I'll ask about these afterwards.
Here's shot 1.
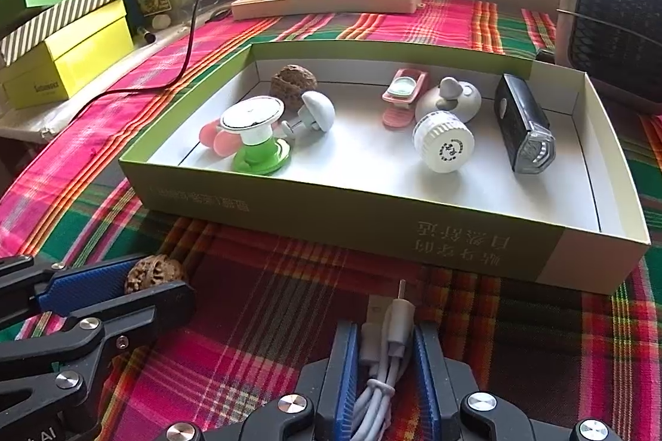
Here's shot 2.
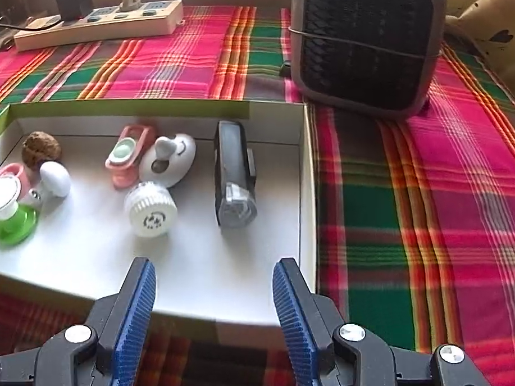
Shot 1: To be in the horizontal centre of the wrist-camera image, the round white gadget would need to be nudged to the left.
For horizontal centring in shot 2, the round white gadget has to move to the right.
